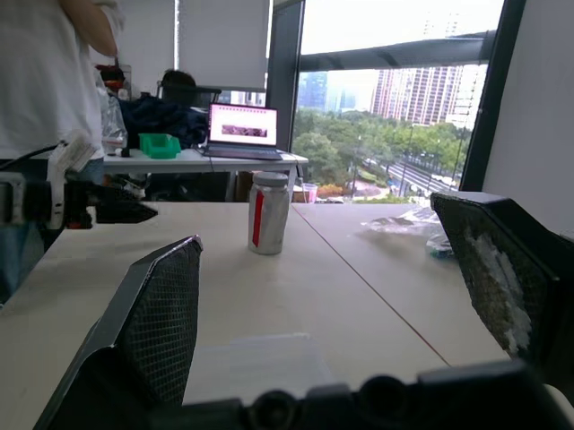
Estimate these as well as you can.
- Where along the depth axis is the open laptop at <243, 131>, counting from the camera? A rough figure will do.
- 1.63 m.
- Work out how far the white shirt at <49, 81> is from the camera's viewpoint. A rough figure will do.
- 0.88 m.
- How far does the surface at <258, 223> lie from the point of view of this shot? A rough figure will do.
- 0.51 m.
